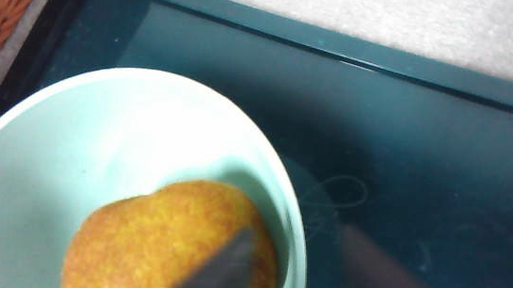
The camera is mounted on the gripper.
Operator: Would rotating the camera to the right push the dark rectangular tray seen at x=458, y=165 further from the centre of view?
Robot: no
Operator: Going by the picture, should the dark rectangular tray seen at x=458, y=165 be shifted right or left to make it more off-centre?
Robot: right
